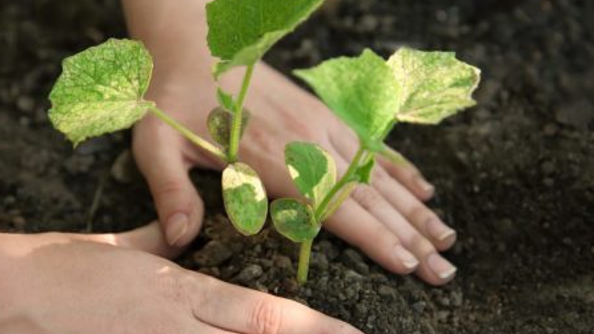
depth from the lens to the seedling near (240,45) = 63.7 centimeters
